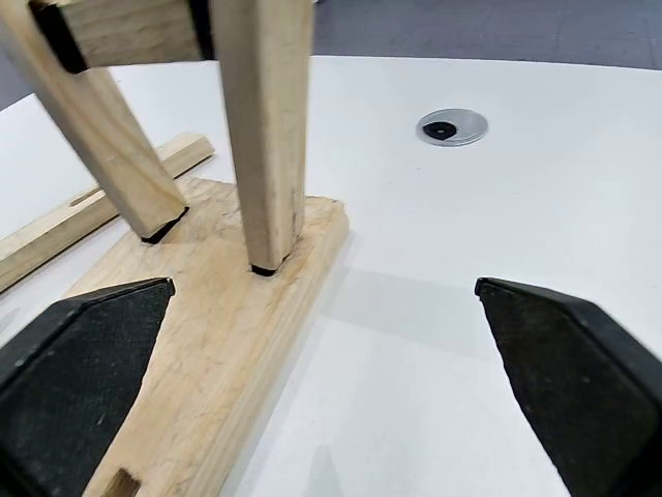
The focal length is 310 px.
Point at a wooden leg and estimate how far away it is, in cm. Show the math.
Position in the image: (86, 104)
Edges: (61, 129), (118, 90)
Size in pixels = √((118 − 61)² + (129 − 90)²) = 69 px
True size ≈ 3.4 cm
Depth = focal length × true size ÷ size in pixels = 310 × 3.4 ÷ 69 = 15.3 cm
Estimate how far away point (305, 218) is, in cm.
19.9
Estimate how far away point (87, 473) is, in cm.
6.3
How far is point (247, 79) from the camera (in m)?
0.10
